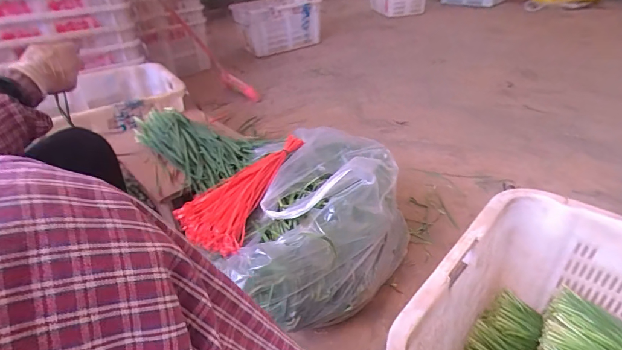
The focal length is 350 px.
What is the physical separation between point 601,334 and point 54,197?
30.97 inches

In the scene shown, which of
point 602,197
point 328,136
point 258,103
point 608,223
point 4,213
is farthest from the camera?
point 258,103

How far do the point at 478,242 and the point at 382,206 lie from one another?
243 mm

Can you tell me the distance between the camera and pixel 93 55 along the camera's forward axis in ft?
5.443

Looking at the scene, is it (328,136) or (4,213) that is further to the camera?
(328,136)

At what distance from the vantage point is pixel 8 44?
4.533 feet

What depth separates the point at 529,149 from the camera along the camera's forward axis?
1.389m

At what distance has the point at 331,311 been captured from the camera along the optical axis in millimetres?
718

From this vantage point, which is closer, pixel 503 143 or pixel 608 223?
pixel 608 223

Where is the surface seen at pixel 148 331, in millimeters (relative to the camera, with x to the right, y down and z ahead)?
(-62, 59, 132)

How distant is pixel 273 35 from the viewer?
256.5 centimetres

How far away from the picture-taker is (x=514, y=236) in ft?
2.228

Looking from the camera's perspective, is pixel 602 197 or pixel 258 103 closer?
pixel 602 197

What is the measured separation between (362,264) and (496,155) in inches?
36.87

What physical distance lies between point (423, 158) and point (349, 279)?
84.1 cm

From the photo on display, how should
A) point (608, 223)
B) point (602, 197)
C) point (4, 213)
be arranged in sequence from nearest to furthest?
point (4, 213) < point (608, 223) < point (602, 197)

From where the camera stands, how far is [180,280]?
15.9 centimetres

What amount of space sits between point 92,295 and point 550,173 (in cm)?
151.1

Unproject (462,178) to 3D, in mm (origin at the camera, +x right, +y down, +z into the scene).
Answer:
(565, 15, 1299)

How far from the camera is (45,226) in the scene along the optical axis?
125 millimetres

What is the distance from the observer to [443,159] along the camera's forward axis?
55.93 inches

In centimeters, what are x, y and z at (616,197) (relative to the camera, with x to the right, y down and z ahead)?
(102.8, 7.6, 117.2)

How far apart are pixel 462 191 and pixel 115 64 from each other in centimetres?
164.7
